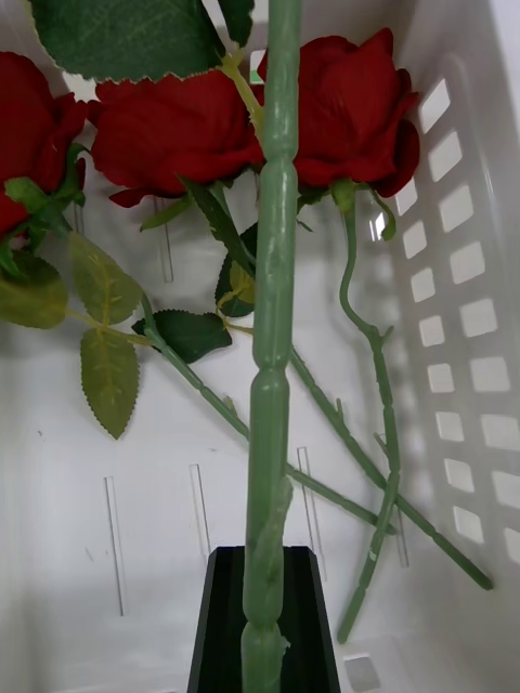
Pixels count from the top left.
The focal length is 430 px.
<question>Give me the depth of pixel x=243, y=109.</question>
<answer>About 20.0 centimeters from the camera.</answer>
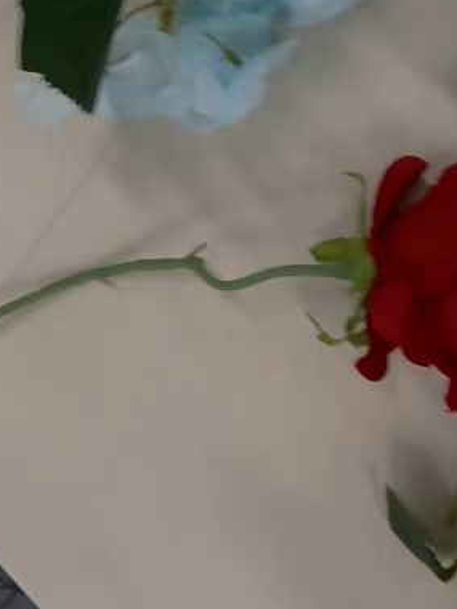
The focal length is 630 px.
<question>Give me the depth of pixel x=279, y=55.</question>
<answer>About 22.4 centimeters from the camera.</answer>
